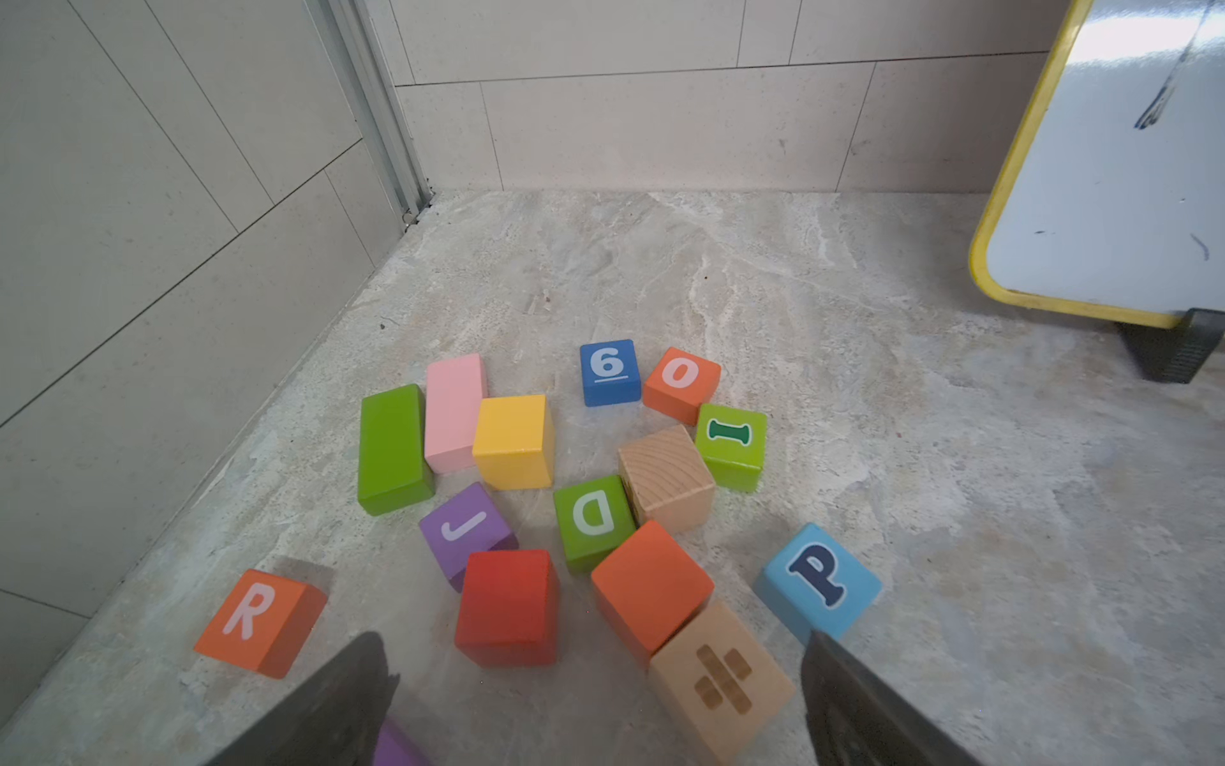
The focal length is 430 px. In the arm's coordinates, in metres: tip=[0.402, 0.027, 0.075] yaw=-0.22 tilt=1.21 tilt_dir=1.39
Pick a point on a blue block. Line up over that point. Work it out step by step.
Blue block: at (814, 586)
Spot straight below the gripper: (615, 700)
Gap right in the picture ≈ 0.069 m
Gap up in the picture ≈ 0.026 m
Picture right, in the arm's axes = (cos(yaw), sin(yaw)) = (cos(-0.22), sin(-0.22)) = (0.976, -0.218)
Picture up, in the arm's axes = (-sin(yaw), cos(yaw)) = (0.218, 0.976)
Move = gap right × picture right + gap up × picture up = 0.069 × (0.976, -0.218) + 0.026 × (0.218, 0.976) = (0.073, 0.010) m
Target = tip + move = (0.402, 0.027) + (0.073, 0.010) = (0.475, 0.037) m
Length of the move = √(0.073² + 0.010²) = 0.074 m
Lined up before the move (within 0.02 m)? 0.074 ≥ 0.02, so no
